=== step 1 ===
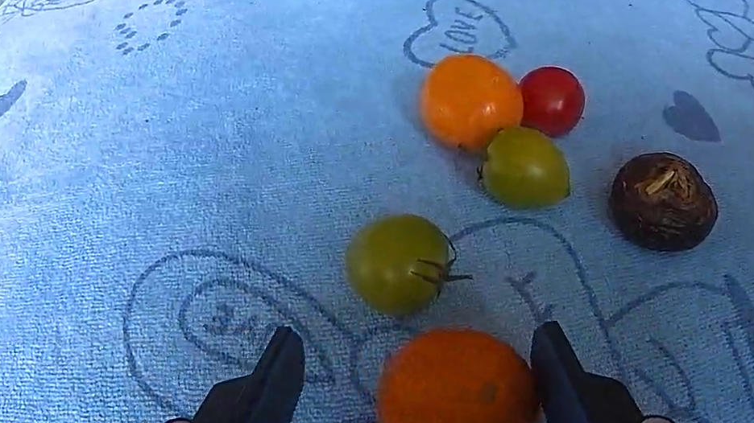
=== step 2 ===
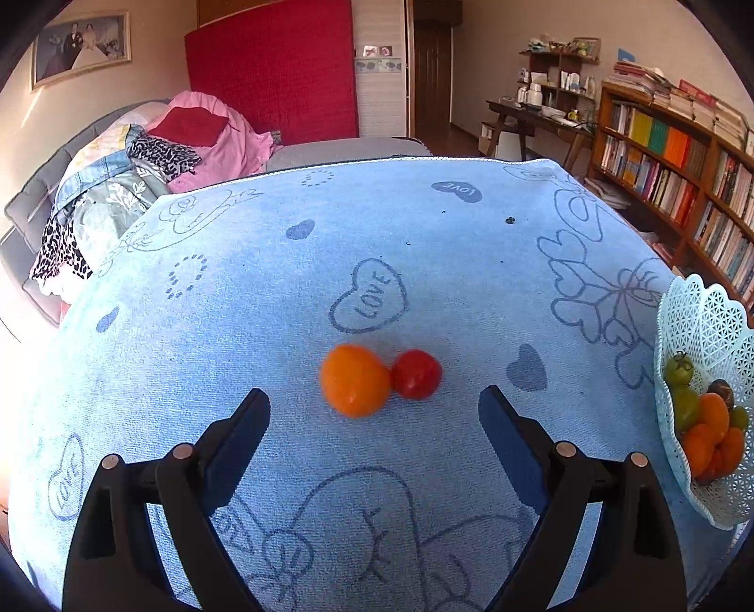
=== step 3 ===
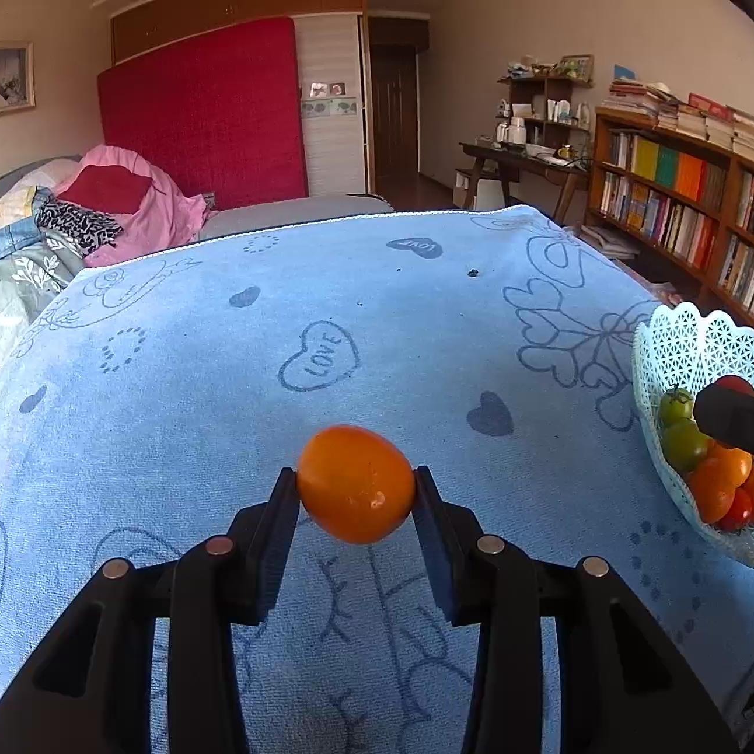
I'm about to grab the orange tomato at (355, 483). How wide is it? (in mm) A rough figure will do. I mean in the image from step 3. I'd estimate 40mm.
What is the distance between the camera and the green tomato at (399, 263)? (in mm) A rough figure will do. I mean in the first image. 133mm or so.
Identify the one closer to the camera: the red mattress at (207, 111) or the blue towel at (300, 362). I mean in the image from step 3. The blue towel is closer.
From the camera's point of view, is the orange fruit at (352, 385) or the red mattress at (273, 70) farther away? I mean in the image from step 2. the red mattress
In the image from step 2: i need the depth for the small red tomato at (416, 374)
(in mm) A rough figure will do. Looks like 151mm.
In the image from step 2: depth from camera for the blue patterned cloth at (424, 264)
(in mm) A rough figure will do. It's roughly 246mm from the lens.
